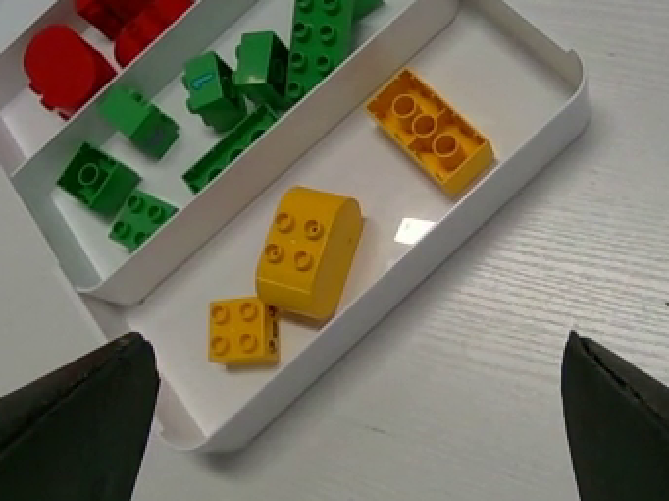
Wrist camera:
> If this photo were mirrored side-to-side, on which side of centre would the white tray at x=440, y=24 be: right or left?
left
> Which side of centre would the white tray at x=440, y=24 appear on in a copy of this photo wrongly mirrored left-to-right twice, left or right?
right
